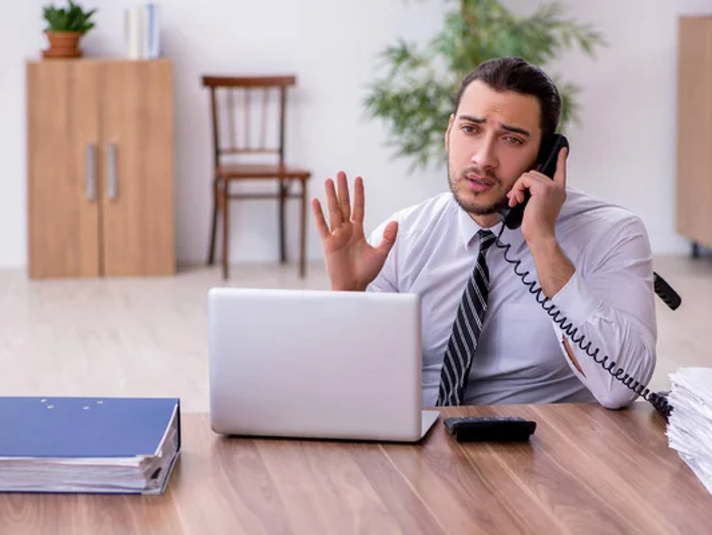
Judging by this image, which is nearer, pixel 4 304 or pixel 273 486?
pixel 273 486

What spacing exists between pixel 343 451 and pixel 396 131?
463 centimetres

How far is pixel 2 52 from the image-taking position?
21.6ft

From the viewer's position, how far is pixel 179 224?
6.88 meters

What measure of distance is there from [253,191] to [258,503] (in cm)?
520

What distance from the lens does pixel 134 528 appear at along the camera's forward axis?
1.64 metres

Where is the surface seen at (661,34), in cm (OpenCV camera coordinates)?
(159, -121, 694)

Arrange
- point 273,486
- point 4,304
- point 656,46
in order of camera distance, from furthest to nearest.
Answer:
1. point 656,46
2. point 4,304
3. point 273,486

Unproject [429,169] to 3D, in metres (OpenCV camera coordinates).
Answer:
(0.38, -0.51, 6.91)

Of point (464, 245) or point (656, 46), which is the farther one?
point (656, 46)

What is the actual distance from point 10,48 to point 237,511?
530 centimetres

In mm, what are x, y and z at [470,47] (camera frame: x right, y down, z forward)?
(546, -1044, 6359)

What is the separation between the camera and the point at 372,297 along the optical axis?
188 centimetres

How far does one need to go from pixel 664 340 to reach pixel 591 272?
9.70ft

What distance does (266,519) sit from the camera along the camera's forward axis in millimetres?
1676

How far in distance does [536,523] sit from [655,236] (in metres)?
5.67

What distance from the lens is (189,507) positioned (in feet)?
5.64

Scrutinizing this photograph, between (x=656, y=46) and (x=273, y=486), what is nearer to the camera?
(x=273, y=486)

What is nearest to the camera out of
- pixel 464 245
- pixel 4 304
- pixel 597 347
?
pixel 597 347

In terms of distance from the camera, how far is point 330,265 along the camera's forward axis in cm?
233

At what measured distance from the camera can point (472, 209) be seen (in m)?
2.48

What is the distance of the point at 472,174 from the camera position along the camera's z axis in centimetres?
245

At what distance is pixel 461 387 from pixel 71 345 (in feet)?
9.82
